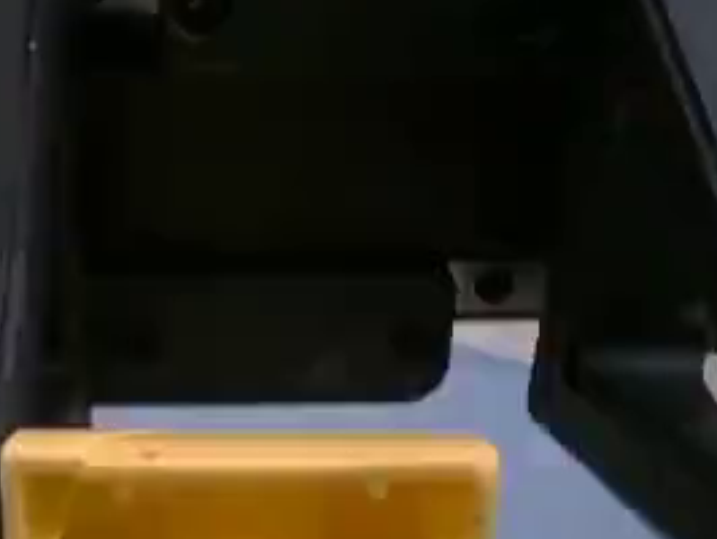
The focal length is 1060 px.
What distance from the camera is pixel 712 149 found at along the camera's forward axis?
3.89 inches

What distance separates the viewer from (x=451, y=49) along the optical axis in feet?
0.449

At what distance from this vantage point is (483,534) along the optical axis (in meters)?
0.068

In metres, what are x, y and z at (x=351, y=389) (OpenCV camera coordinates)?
(-0.001, 0.018, 0.155)

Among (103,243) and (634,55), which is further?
(103,243)

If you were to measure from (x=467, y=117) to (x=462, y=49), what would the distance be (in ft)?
0.033

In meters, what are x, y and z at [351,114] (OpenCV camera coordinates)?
(-0.001, -0.020, 0.142)

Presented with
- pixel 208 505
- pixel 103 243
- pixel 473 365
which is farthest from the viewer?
pixel 473 365

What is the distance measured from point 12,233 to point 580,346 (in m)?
0.078

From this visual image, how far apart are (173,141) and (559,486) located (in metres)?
0.580

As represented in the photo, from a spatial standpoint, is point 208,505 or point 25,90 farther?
point 25,90

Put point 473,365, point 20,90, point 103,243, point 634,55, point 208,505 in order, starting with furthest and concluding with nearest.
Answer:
point 473,365, point 103,243, point 634,55, point 20,90, point 208,505

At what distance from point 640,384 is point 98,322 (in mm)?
71

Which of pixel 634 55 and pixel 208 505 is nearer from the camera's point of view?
pixel 208 505

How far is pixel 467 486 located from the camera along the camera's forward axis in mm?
68

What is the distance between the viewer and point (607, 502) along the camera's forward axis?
2.206 feet

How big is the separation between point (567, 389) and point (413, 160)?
37 mm

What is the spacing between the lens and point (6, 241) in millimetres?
82

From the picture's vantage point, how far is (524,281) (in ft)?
0.524

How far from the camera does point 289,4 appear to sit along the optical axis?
0.132 metres

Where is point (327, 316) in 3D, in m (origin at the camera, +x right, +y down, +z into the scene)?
(-0.005, 0.007, 0.149)

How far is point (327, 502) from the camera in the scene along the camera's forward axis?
2.66 inches
